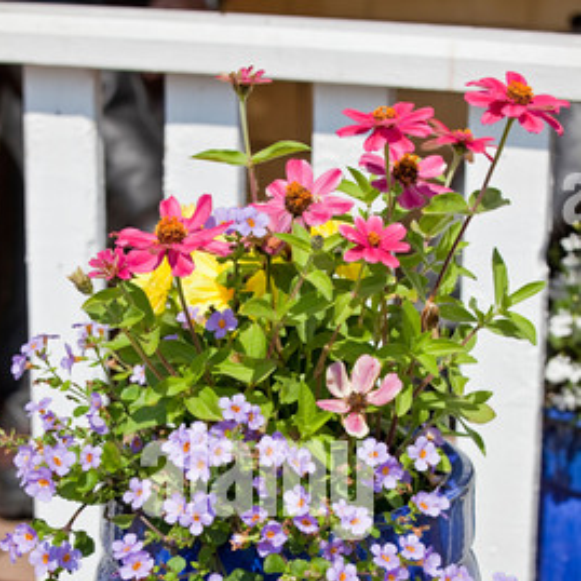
Q1. Does the pink zinnia flower @ (x=173, y=238) stretch wider than 0.1m? (yes/no)
A1. no

Q2. Say how far the yellow flower @ (x=193, y=284) is from the pink zinnia flower @ (x=173, y=238). Report lengths in m.
A2. about 0.13m

Q3. Along the viewing direction, how far away is the flower arrangement @ (x=277, y=398)? Report lengths in m.
A3. about 1.41m

Q4. For this image, determine the depth of the pink zinnia flower @ (x=173, y=238). Report lengths in m.
A4. about 1.29m

